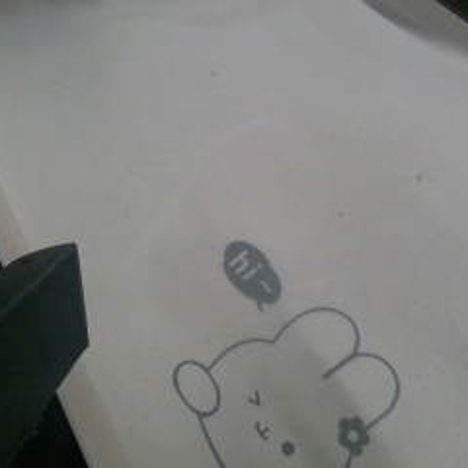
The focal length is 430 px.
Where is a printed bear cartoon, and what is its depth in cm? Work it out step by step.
Position in the image: (291, 396)
Opposite edges: (207, 438), (389, 363)
Size in the image = √((389 - 207)² + (438 - 363)²) = 197 px
Physical size ≈ 7.3 cm
Distance = focal length · physical size / size in the image = 430 · 7.3 / 197 = 15.9 cm
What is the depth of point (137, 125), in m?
0.220
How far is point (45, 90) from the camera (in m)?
0.232
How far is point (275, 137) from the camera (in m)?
0.215
